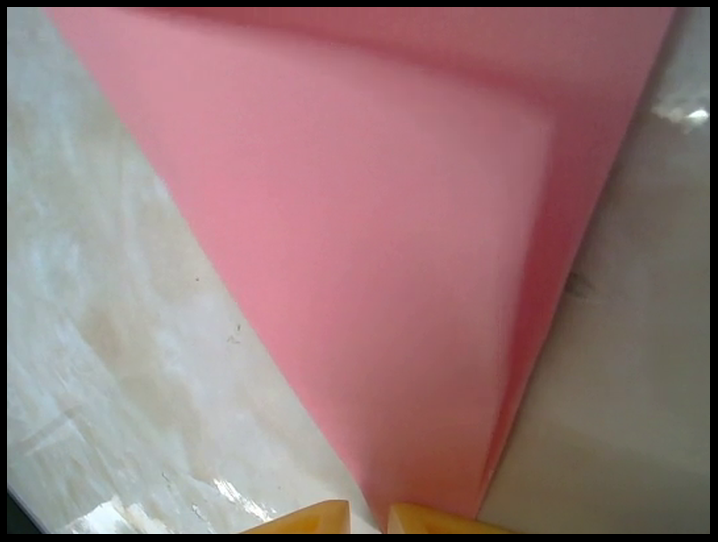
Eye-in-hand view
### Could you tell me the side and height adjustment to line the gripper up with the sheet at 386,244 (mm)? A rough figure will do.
right: 1, up: 52

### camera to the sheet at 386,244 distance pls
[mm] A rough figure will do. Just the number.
72

